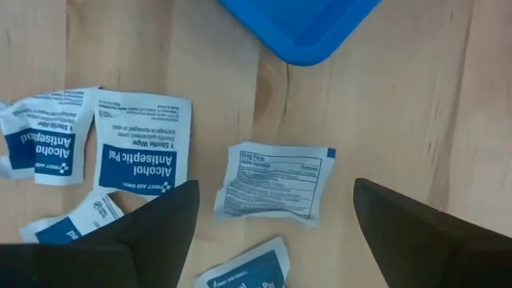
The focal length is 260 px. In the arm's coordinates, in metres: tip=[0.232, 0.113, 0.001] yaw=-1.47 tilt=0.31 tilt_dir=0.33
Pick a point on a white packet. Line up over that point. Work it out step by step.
White packet: at (276, 177)
Spot straight below the gripper: (279, 183)
Gap right in the picture ≈ -0.002 m
Gap up in the picture ≈ 0.003 m
Picture right, in the arm's axes = (cos(yaw), sin(yaw)) = (cos(-1.47), sin(-1.47)) = (0.101, -0.995)
Picture up, in the arm's axes = (-sin(yaw), cos(yaw)) = (0.995, 0.101)
Move = gap right × picture right + gap up × picture up = -0.002 × (0.101, -0.995) + 0.003 × (0.995, 0.101) = (0.003, 0.002) m
New position = tip + move = (0.232, 0.113) + (0.003, 0.002) = (0.235, 0.115) m
Distance to move = √(0.003² + 0.002²) = 0.004 m
Lined up before the move (within 0.02 m)? 0.004 < 0.02, so yes
